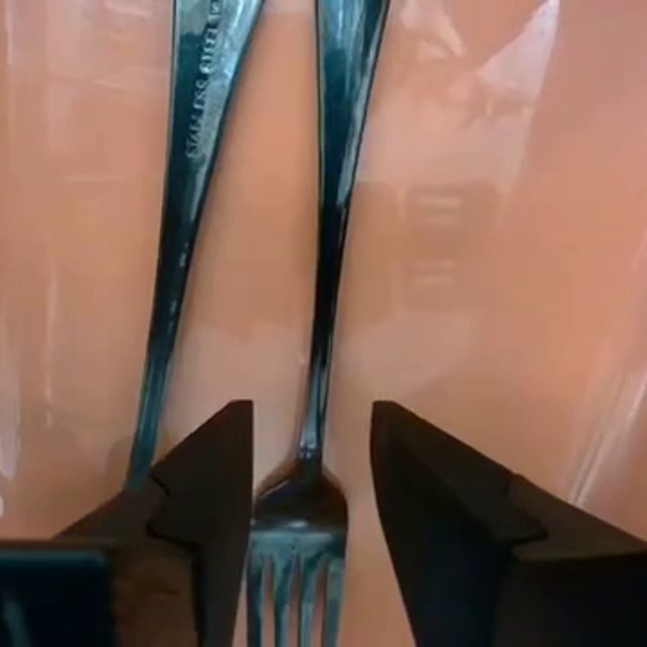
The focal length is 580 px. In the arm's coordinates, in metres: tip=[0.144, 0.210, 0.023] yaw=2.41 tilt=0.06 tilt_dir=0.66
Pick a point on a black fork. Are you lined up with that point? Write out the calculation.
Black fork: at (326, 270)
Where the gripper would land: (306, 366)
Error right in the image ~ 0.004 m
Error up in the image ~ 0.022 m
Image right, in the arm's axes = (cos(yaw), sin(yaw)) = (cos(2.41), sin(2.41)) = (-0.744, 0.668)
Image up, in the arm's axes = (-sin(yaw), cos(yaw)) = (-0.668, -0.744)
Move = error right * image right + error up * image up = 0.004 * (-0.744, 0.668) + 0.022 * (-0.668, -0.744) = (-0.018, -0.014) m
Target = tip + move = (0.144, 0.210) + (-0.018, -0.014) = (0.126, 0.196) m
Length of the move = sqrt((-0.018)**2 + (-0.014)**2) = 0.023 m
Lined up (within 0.02 m)? 0.023 >= 0.02, so no
